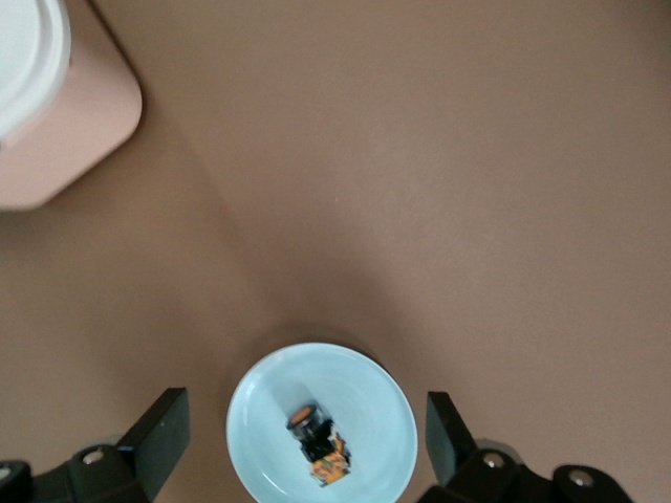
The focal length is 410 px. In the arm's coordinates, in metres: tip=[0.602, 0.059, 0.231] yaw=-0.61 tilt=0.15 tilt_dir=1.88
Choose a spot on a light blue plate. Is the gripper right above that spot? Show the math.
Light blue plate: pixel (352, 388)
Going straight down, the gripper lands at: (353, 308)
Gap right in the image: about -0.002 m
Gap up in the image: about -0.078 m
Image right, in the arm's axes = (cos(yaw), sin(yaw)) = (cos(-0.61), sin(-0.61)) = (0.820, -0.573)
Image up, in the arm's axes = (-sin(yaw), cos(yaw)) = (0.573, 0.820)
Move = gap right * image right + gap up * image up = -0.002 * (0.820, -0.573) + (-0.078) * (0.573, 0.820) = (-0.046, -0.063) m
Target = tip + move = (0.602, 0.059) + (-0.046, -0.063) = (0.556, -0.004) m
Distance to move = sqrt((-0.046)^2 + (-0.063)^2) = 0.078 m
Lined up (within 0.02 m)? 0.078 >= 0.02, so no
